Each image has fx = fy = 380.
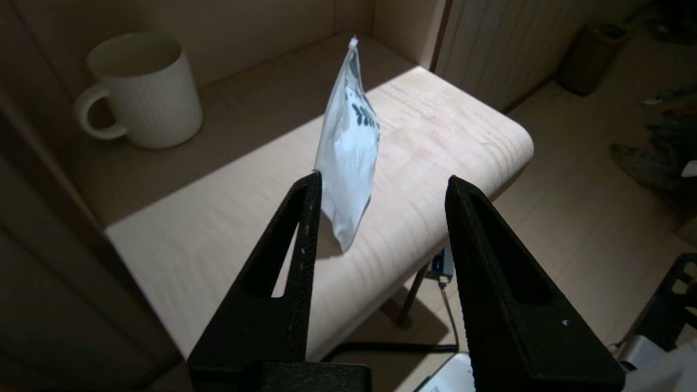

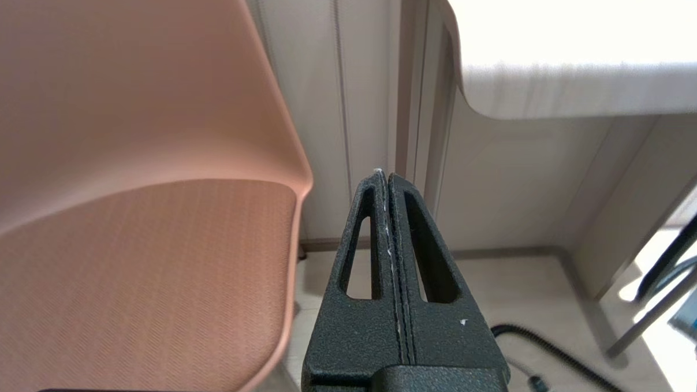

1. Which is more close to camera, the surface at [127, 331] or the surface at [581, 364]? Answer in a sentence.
It looks like the surface at [127, 331] is nearer.
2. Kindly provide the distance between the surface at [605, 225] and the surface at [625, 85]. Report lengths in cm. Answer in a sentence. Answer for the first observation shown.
I get 97.2 cm.
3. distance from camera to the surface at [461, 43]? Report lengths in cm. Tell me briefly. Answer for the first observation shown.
About 99.8 cm.
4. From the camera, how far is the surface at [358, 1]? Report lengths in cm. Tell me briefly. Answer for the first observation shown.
Roughly 60.4 cm.
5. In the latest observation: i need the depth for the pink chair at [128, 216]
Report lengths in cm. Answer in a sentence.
I'd estimate 55.7 cm.
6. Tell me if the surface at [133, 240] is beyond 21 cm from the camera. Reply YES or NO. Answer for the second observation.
YES
